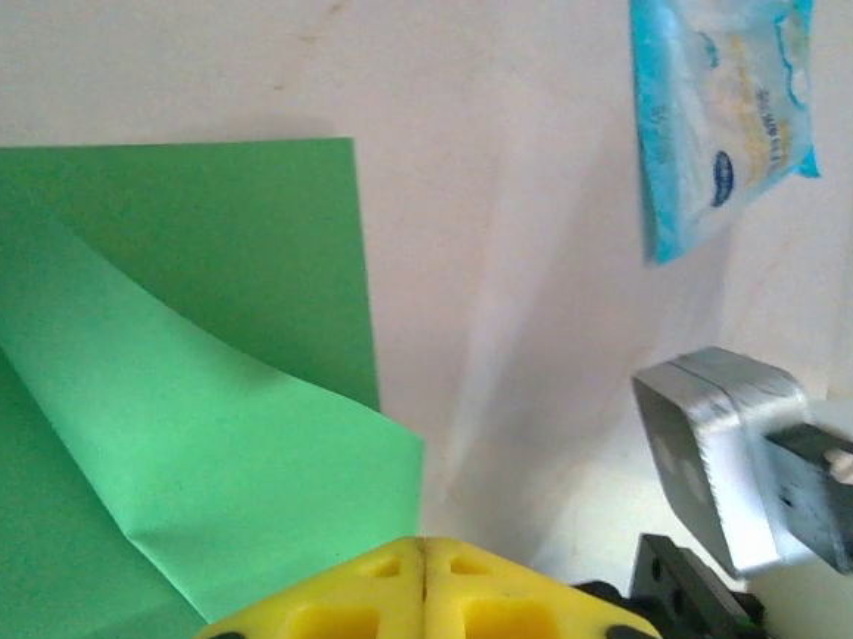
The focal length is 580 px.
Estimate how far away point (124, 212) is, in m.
0.091
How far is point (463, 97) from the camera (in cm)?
14.2
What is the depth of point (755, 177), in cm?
25.2
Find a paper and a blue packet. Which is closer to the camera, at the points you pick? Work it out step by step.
Paper: pixel (246, 477), depth ≈ 11.0 cm
Blue packet: pixel (721, 65), depth ≈ 23.1 cm
Depths: 11.0 < 23.1
Answer: paper
